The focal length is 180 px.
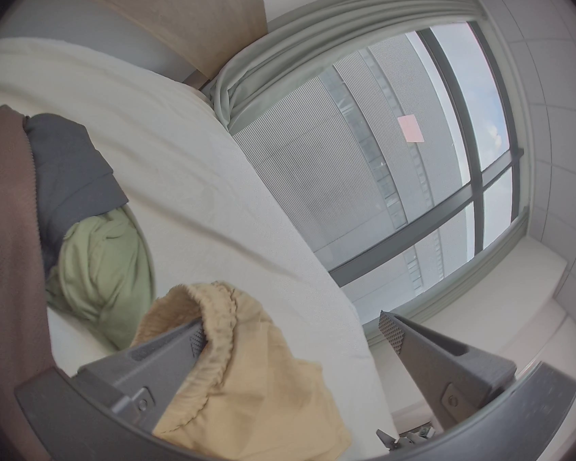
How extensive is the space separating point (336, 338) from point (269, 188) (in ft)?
2.976

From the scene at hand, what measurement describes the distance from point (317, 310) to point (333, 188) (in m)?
0.801

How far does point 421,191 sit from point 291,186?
103.6 cm

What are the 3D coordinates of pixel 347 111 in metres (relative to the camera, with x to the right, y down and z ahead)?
(0.353, -0.719, 0.908)

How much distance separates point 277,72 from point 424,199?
4.502ft

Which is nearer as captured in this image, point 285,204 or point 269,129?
point 269,129

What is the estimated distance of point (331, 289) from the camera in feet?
3.397

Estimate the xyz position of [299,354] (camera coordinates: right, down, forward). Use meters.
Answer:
(0.023, 0.277, 0.345)

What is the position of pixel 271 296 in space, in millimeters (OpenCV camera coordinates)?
(-38, 153, 394)

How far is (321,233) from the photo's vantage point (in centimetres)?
128.5

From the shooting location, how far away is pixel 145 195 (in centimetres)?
21.4

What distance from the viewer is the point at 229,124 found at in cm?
83.4

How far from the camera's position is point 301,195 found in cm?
114.7

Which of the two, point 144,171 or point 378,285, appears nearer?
point 144,171

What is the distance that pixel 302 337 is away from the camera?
40.0 cm

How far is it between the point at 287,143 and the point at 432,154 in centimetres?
109.5

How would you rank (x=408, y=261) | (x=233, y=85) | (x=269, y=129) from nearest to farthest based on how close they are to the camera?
(x=233, y=85)
(x=269, y=129)
(x=408, y=261)

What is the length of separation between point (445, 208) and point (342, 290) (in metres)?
1.124

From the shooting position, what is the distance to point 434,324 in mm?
1415

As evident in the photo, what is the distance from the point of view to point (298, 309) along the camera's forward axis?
1.561ft

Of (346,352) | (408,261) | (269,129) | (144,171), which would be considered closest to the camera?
(144,171)

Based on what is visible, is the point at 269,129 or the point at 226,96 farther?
the point at 269,129

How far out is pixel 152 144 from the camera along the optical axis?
26.7cm
